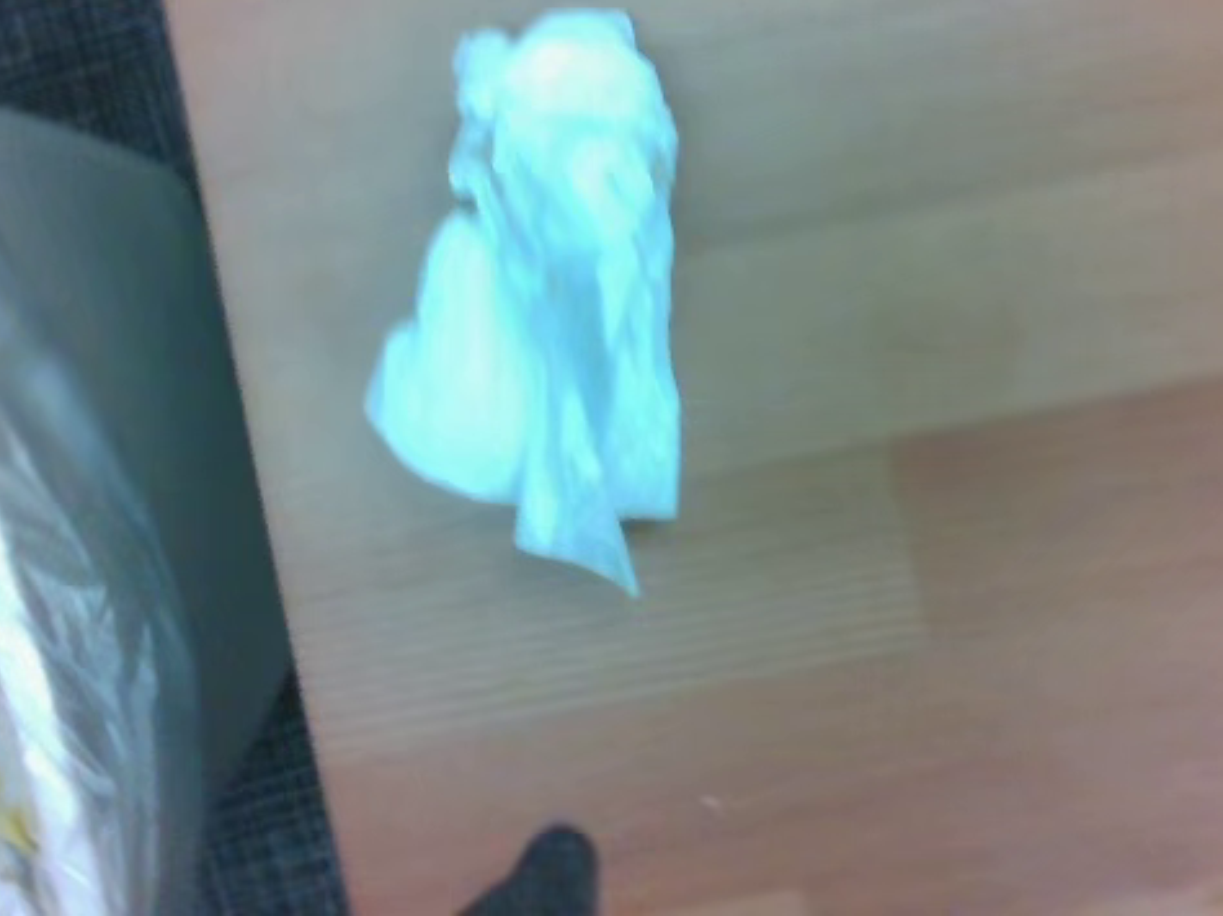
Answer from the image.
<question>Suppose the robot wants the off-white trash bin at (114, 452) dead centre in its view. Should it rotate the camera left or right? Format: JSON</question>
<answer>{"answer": "left"}</answer>
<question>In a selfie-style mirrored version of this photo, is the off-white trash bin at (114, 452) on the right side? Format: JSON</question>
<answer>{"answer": "yes"}</answer>
